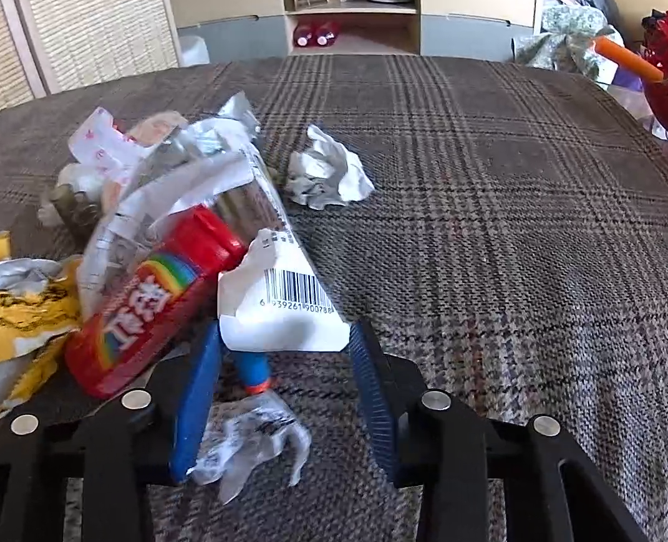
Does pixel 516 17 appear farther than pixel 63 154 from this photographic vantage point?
Yes

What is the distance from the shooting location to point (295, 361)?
0.160 m

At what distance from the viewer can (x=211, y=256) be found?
0.133m

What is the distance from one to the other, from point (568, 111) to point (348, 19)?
53.33 inches

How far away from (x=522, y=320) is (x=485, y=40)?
1413mm

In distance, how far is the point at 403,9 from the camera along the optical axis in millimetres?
1154

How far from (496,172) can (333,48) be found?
1354mm

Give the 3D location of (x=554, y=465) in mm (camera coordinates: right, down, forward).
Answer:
(45, 39, 60)

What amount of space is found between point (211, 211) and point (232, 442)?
8.6cm

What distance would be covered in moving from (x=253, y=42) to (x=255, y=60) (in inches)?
42.15

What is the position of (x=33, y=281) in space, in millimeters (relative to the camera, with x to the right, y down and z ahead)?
(-139, 9, 141)

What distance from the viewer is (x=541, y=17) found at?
1065mm

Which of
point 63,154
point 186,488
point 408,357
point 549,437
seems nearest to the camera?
point 549,437

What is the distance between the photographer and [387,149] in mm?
266

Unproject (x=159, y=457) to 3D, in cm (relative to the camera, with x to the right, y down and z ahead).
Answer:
(-3.2, 3.7, 6.3)

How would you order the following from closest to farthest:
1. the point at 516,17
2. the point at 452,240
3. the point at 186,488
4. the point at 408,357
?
the point at 186,488, the point at 408,357, the point at 452,240, the point at 516,17

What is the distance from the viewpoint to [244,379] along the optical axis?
0.447 ft

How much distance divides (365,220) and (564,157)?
182 millimetres

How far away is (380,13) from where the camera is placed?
3.948ft

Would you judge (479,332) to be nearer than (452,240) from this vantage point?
Yes

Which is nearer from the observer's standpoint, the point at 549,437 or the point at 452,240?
the point at 549,437

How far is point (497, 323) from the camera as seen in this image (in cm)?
16.7

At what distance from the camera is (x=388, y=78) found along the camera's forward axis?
360mm
